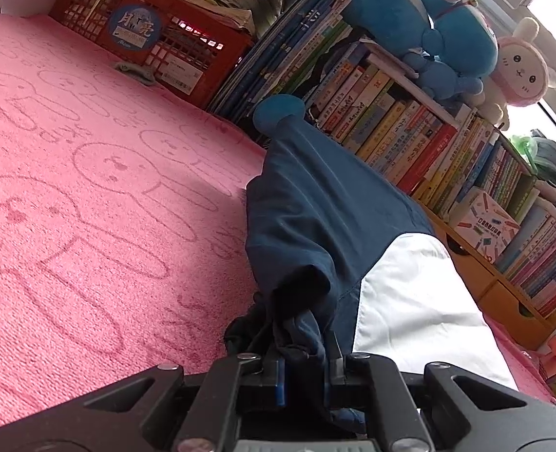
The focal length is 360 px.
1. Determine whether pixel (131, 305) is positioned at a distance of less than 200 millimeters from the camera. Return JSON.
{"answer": true}
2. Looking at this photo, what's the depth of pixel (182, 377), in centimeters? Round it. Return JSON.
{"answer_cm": 9}
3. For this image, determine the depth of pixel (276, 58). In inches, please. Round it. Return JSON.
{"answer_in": 21}
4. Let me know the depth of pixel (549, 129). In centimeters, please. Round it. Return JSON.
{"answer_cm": 70}
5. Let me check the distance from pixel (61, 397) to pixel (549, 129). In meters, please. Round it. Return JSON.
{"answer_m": 1.00}
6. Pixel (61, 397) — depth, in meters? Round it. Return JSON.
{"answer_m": 0.09}
